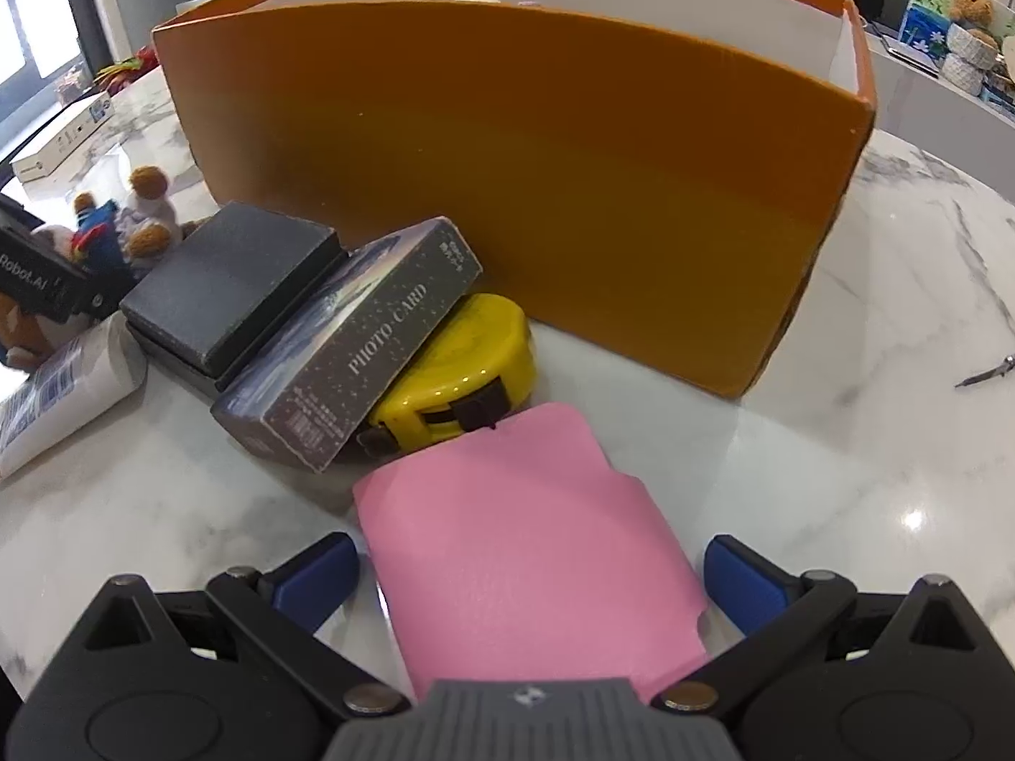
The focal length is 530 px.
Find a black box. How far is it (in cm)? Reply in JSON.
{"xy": [231, 281], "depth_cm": 15.2}
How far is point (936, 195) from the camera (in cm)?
28.5
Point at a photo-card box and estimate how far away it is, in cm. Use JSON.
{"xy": [355, 339], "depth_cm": 13.1}
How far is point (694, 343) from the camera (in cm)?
16.6
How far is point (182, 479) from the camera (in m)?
0.157
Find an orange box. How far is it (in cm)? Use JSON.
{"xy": [543, 166], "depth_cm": 13.6}
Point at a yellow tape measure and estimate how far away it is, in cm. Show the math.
Position in the image: (461, 375)
Edges: (416, 357), (494, 423)
Span in pixels = √((494 − 416)² + (423 − 357)²) = 102 px
True span ≈ 2.9 cm
Distance from the camera = focal length × true span ÷ span in pixels = 530 × 2.9 ÷ 102 = 15.1 cm
